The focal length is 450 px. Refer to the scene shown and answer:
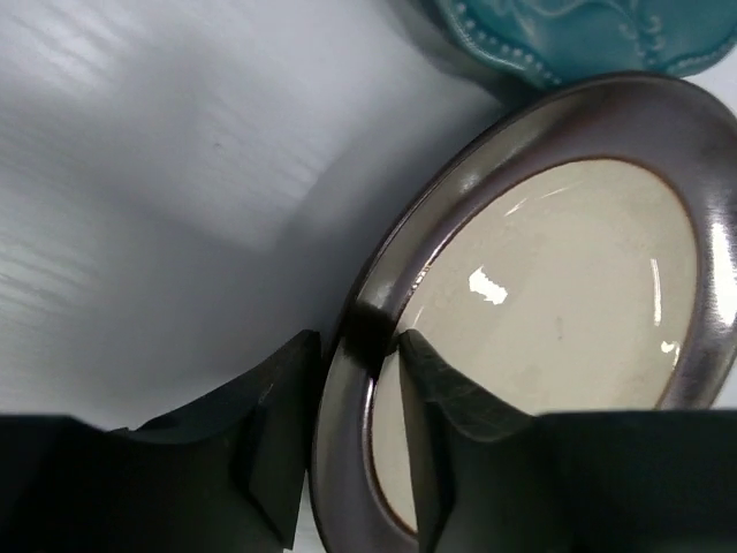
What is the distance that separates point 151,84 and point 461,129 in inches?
3.56

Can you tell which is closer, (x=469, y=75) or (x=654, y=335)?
(x=469, y=75)

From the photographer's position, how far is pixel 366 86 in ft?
0.421

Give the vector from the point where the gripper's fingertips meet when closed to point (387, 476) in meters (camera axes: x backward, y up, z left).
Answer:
(-0.004, -0.050, -0.011)

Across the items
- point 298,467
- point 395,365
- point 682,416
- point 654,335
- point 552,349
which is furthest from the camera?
point 654,335

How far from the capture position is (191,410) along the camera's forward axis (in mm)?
80

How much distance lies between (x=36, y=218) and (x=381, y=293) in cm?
8.6

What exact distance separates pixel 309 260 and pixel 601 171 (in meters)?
0.102

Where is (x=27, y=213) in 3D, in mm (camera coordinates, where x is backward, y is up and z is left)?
(-103, 16, 79)

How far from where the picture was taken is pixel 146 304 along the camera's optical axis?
0.394 feet

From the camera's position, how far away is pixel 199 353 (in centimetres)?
13.0

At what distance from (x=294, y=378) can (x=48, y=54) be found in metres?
0.088

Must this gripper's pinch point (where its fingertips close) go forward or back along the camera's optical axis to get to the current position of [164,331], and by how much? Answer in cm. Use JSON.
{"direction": "back", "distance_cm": 2.6}

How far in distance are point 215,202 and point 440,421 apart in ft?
0.271

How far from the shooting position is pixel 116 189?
10.9 centimetres

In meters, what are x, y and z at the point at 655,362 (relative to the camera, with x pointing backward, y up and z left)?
(-0.206, -0.037, -0.131)

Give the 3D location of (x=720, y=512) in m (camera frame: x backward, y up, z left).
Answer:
(-0.030, -0.015, -0.023)

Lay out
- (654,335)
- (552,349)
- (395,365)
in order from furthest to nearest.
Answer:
(654,335), (552,349), (395,365)

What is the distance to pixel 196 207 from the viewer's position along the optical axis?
0.118 m

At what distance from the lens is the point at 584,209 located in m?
0.156

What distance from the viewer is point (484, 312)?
15.2 centimetres

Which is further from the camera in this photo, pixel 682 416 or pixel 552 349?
pixel 552 349

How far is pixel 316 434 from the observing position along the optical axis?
0.127 meters

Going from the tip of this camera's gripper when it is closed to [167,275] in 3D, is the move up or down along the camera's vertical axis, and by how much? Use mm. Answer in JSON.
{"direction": "up", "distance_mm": 18}

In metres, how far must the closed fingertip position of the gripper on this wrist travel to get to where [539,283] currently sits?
0.068

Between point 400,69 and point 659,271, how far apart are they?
13.7cm

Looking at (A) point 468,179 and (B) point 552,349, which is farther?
(B) point 552,349
